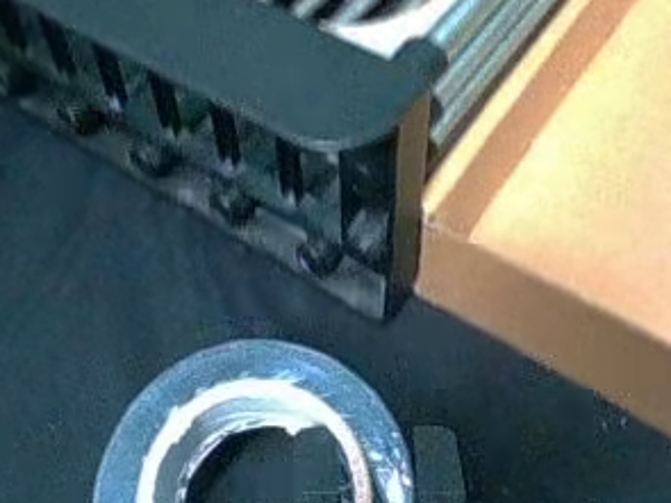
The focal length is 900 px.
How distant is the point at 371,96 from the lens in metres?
0.184

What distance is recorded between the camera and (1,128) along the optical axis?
302mm

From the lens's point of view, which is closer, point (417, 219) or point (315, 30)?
point (315, 30)

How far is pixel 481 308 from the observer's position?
24.2 cm

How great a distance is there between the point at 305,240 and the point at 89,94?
8.8 cm

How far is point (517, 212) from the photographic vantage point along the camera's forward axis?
275 millimetres

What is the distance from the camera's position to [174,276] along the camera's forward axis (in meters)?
0.264

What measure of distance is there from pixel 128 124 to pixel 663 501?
184mm

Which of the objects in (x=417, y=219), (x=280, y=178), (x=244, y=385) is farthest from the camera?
(x=280, y=178)

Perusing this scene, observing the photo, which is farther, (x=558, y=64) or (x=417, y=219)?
(x=558, y=64)

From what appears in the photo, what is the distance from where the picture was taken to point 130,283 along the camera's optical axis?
0.866 ft

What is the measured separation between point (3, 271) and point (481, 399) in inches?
5.66

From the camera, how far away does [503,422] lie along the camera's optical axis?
23.4 centimetres

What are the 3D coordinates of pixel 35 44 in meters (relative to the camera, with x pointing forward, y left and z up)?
(0.295, 0.100, 0.069)

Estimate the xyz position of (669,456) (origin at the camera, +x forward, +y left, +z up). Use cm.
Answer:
(22.7, -8.4, -5.1)

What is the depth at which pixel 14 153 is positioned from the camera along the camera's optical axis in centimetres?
29.5

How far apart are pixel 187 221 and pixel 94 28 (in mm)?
87
